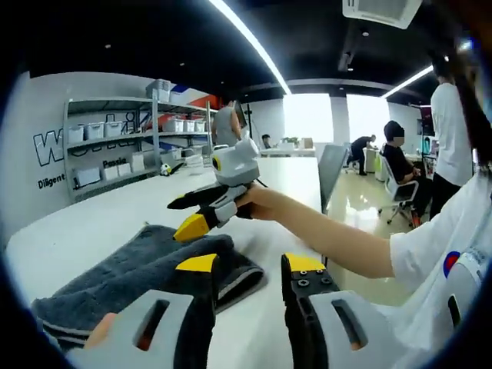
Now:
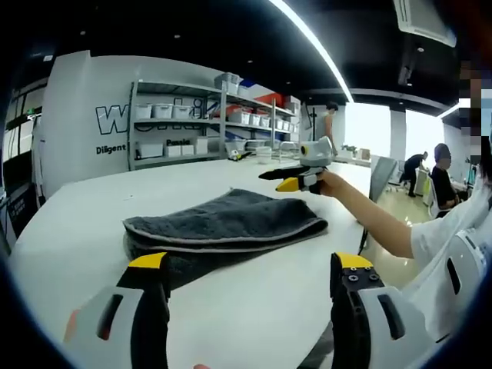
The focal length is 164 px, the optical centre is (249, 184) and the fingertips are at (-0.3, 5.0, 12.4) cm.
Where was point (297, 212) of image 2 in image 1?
[220, 263]
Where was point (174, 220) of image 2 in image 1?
[67, 300]
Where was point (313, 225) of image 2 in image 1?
[242, 282]
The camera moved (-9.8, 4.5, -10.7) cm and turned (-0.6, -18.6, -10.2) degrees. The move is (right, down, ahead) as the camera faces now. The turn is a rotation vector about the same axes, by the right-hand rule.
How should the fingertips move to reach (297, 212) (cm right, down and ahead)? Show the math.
Match in image 1: (220, 263)
Lens distortion: small
Corrected for the turn = (220, 263) rotated by (0.6, 18.6, 10.2) degrees = (260, 258)
Shift in y = 258 − 212 = 46 px
Pixels from centre = 258 − 184 = 74 px
Depth = (focal length × move down − pixels from centre × move ahead) ÷ shift = (164 × 4.5 − 74 × (-10.7)) ÷ 46 = (738 − (-791.8)) ÷ 46 = 1529.8 ÷ 46 = 33.3 cm
Right of the camera ≈ 10.3 cm
Down from the camera ≈ 6.0 cm
From the fingertips = (right, down, depth) − fingertips = (10.3, 6.0, 33.3) − (-0.3, 5.0, 12.4) = (10.6, 1.0, 20.9) cm
Between the fingers? no
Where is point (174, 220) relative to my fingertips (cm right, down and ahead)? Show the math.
Match in image 1: (67, 300)
Lens distortion: too large to triangulate
Estimated depth ≈ 22.9 cm
Right of the camera ≈ -11.5 cm
Down from the camera ≈ 5.5 cm
From the fingertips = (right, down, depth) − fingertips = (-11.5, 5.5, 22.9) − (-0.3, 5.0, 12.4) = (-11.2, 0.5, 10.5) cm
Between the fingers? no
